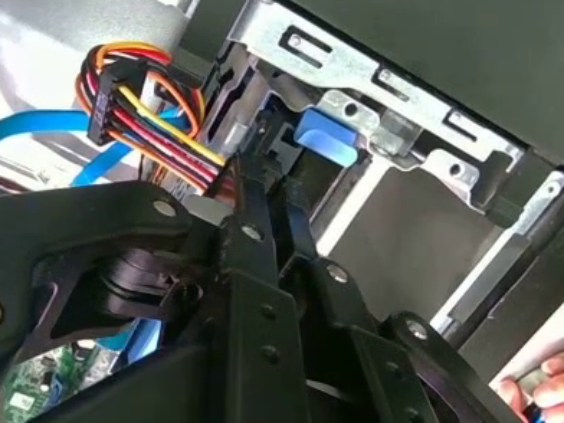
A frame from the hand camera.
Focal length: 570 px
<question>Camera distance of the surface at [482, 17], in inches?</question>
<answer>5.2 in</answer>
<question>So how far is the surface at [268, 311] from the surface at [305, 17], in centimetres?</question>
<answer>6.9 cm</answer>
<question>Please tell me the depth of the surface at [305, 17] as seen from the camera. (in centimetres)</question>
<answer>12.9 cm</answer>
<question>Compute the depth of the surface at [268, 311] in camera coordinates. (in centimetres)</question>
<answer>9.5 cm</answer>
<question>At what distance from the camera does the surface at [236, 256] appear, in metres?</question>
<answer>0.110 m</answer>
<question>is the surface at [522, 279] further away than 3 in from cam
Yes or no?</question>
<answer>Yes</answer>
